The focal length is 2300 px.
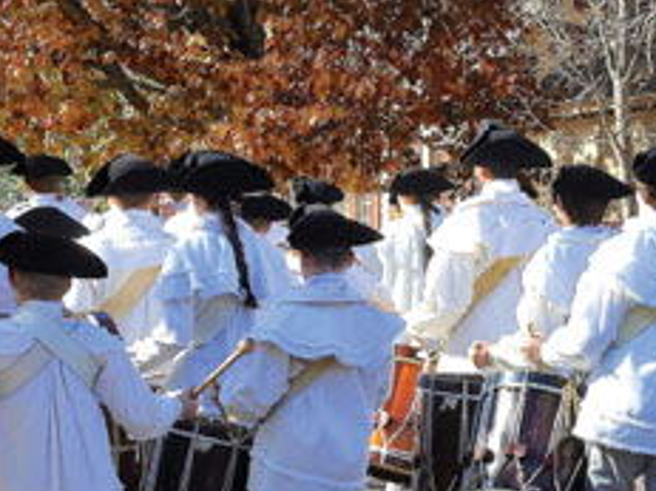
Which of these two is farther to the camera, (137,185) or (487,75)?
(487,75)

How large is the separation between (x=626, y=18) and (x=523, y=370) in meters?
12.9

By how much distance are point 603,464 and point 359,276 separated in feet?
16.6

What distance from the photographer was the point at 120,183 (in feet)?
38.4

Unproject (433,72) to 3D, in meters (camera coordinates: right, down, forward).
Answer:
(0.96, -1.58, 20.94)

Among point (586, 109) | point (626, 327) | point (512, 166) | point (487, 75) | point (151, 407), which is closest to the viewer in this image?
point (151, 407)

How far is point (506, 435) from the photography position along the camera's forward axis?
1019cm

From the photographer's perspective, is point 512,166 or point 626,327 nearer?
point 626,327

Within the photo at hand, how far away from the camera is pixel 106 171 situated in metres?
12.3

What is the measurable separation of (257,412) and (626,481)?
177 cm

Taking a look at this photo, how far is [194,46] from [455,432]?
10450 millimetres

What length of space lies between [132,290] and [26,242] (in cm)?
419

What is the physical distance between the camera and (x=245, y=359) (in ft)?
31.2

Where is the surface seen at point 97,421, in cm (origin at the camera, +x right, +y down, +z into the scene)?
(-82, 63, 820)

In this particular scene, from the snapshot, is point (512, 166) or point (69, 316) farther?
point (512, 166)

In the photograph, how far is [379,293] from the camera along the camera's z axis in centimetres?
1597

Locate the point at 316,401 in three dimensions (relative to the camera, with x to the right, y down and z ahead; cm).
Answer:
(-5, 65, 962)

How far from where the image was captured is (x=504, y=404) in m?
10.3

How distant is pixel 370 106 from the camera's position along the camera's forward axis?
20.6 metres

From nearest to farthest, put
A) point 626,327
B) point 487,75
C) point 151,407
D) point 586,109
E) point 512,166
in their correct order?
point 151,407 < point 626,327 < point 512,166 < point 487,75 < point 586,109

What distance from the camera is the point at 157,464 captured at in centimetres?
972

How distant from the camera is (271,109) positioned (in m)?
20.3

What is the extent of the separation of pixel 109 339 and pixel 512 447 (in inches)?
101
